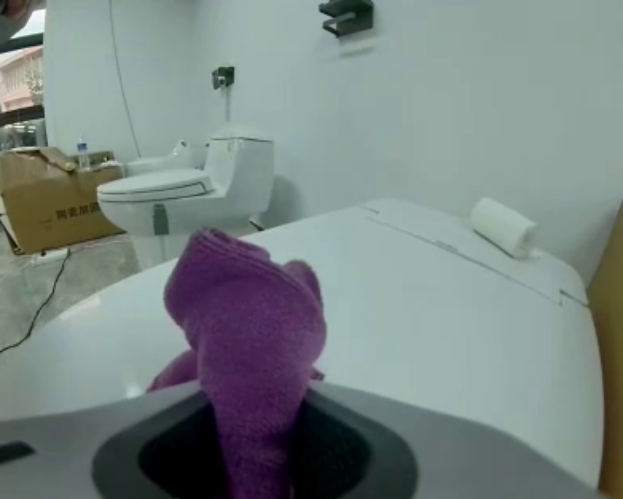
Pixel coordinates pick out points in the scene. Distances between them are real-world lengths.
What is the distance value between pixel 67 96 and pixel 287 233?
2.821 m

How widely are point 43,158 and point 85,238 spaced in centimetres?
58.0

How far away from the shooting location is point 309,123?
976 mm

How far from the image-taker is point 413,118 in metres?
0.655

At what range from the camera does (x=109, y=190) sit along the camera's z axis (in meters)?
0.661

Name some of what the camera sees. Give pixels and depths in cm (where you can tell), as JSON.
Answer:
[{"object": "lid", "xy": [438, 316], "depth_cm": 20.4}, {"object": "cloth", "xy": [241, 316], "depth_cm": 8.1}, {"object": "white roll", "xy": [501, 227]}]

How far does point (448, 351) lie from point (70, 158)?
79.33 inches

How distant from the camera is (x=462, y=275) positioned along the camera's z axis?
0.272 m

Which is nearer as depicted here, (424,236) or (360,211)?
(424,236)

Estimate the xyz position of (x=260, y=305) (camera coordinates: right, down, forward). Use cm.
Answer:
(-1.8, 2.0, 8.4)

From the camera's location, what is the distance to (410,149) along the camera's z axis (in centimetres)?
68.8

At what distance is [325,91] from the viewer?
87.3 cm

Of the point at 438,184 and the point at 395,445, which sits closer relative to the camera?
the point at 395,445

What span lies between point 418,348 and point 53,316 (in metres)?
1.156

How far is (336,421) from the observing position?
0.222 feet

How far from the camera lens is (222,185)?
3.026 ft

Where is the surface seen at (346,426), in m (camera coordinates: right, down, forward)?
(0.013, 0.054, 0.065)

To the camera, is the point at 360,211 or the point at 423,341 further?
the point at 360,211
